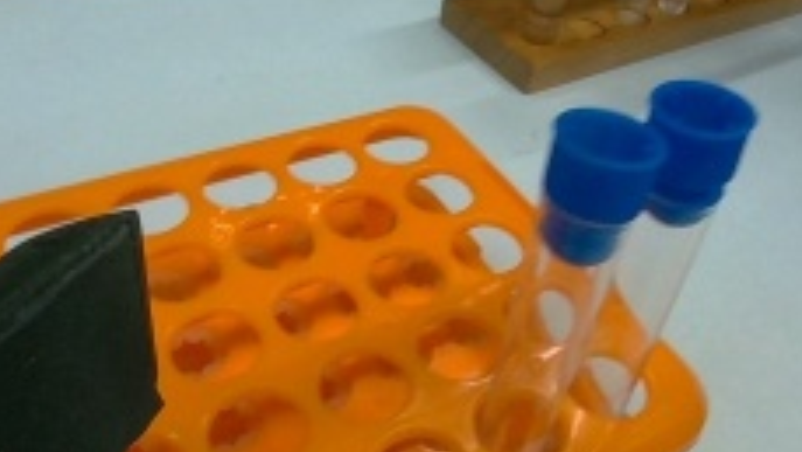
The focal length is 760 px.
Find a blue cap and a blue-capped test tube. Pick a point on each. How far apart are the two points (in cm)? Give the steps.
Blue cap: at (705, 117), depth ≈ 11.7 cm
Blue-capped test tube: at (607, 155), depth ≈ 10.6 cm
Gap across the image ≈ 1.9 cm
Depth gap = 11.7 − 10.6 = 1.1 cm
Straight-line distance = √(gap across the image² + depth gap²) = √(1.9² + 1.1²) = 2.2 cm
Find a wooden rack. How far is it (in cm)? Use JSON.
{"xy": [544, 26], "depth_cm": 32.7}
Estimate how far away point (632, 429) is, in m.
0.152
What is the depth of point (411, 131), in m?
0.219
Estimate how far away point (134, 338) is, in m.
0.084
